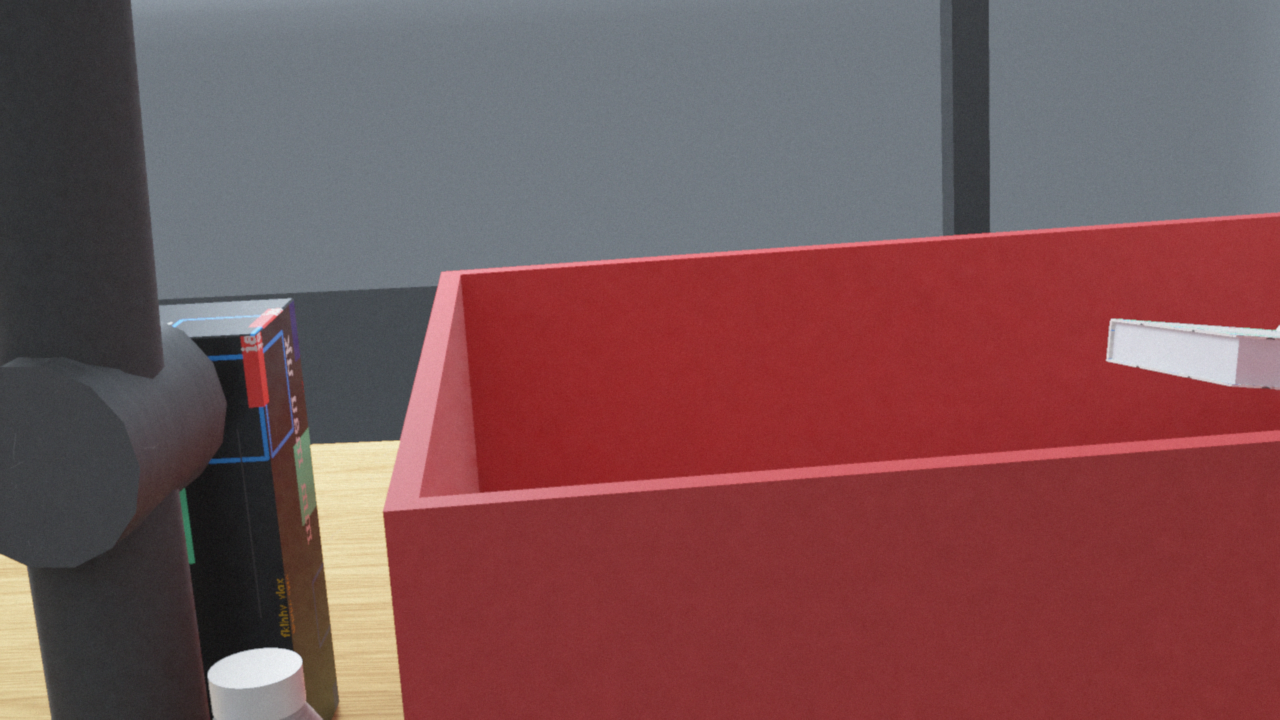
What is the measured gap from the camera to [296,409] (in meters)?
0.714

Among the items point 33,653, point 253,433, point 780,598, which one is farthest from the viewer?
point 33,653

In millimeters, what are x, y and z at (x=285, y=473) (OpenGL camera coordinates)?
(-150, -48, -689)

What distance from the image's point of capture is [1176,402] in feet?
3.076

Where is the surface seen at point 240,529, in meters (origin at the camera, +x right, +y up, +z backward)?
(-0.166, -0.070, -0.674)

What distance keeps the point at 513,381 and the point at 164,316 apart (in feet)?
0.821

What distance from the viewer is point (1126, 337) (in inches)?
31.46

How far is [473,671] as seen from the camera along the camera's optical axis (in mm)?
528

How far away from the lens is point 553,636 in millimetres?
527

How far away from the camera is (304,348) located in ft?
14.954

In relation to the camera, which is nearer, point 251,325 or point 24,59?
point 24,59

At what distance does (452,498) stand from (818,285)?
425 millimetres

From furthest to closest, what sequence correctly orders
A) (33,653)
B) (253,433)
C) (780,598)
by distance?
(33,653) → (253,433) → (780,598)

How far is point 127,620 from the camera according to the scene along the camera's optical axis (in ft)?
1.940

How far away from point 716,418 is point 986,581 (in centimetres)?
39.5

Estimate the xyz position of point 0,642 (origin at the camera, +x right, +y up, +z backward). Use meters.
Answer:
(-0.340, -0.150, -0.863)

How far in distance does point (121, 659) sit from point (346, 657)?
23.2 cm

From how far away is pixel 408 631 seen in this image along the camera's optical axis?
20.58 inches

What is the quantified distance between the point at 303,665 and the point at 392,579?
0.675ft

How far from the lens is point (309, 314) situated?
5001mm

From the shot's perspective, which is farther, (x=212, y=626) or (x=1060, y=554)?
(x=212, y=626)

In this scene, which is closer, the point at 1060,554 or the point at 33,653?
the point at 1060,554

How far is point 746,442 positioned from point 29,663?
1.313ft
